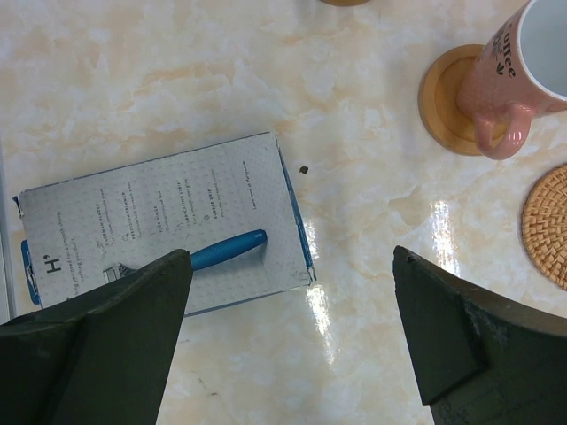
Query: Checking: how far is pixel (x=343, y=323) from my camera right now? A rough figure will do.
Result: Roughly 0.28 meters from the viewpoint.
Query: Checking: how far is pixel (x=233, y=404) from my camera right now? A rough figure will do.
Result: Roughly 0.27 meters from the viewpoint.
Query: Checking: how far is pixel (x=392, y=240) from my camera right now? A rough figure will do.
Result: Roughly 0.28 meters from the viewpoint.
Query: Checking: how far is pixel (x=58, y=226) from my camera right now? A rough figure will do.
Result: Roughly 0.24 meters from the viewpoint.
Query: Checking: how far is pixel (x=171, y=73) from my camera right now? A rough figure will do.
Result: Roughly 0.28 meters from the viewpoint.
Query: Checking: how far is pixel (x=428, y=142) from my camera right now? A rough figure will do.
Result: Roughly 0.28 meters from the viewpoint.
